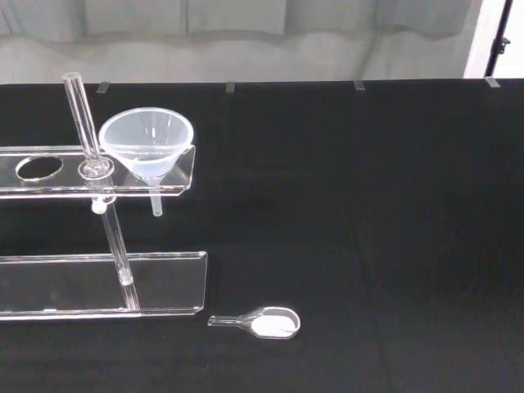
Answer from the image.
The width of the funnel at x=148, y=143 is 75 millimeters.
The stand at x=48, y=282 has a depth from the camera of 636 millimeters.
